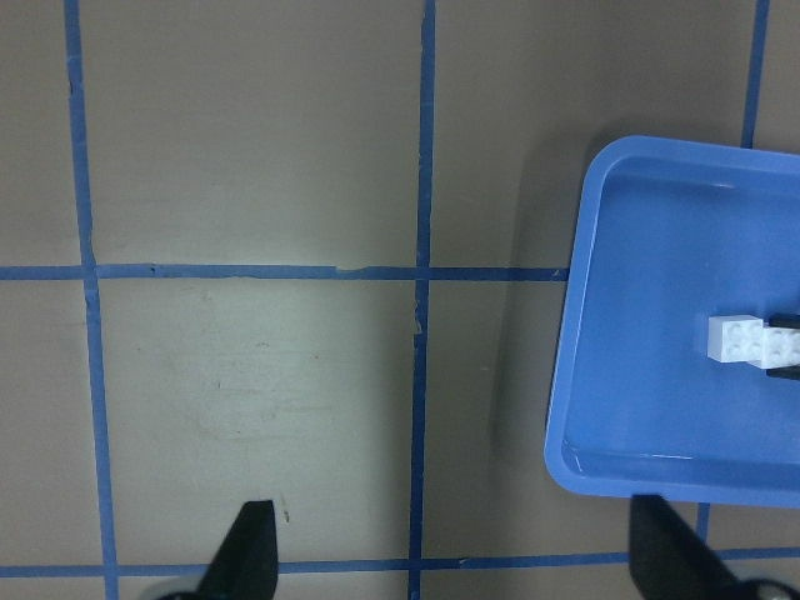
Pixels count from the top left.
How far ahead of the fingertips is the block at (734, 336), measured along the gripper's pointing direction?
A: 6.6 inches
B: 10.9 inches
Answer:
B
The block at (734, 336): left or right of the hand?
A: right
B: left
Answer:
A
